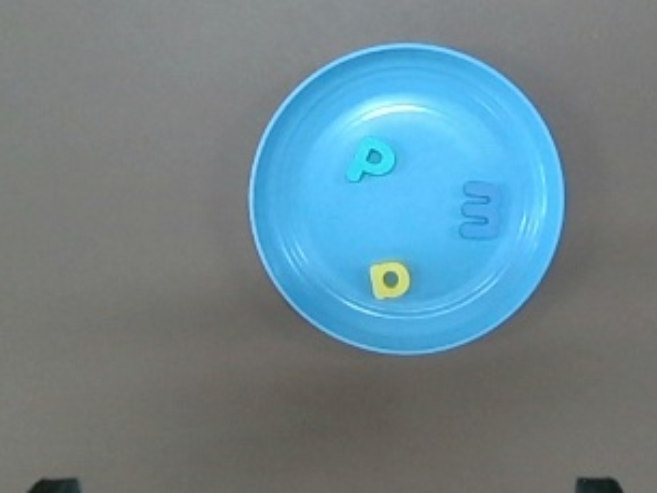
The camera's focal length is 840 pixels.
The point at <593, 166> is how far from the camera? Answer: Depth: 21.1 in.
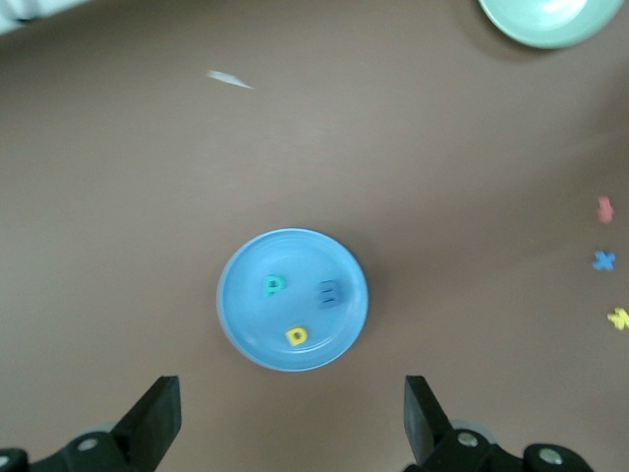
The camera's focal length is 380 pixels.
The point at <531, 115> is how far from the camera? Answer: Depth: 20.0 in.
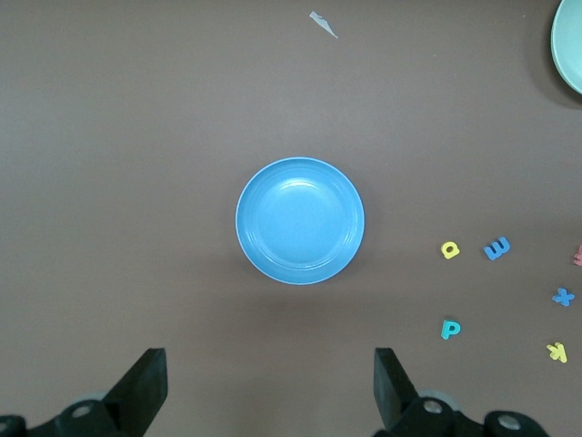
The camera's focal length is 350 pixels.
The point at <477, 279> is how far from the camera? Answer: Depth: 22.3 in.
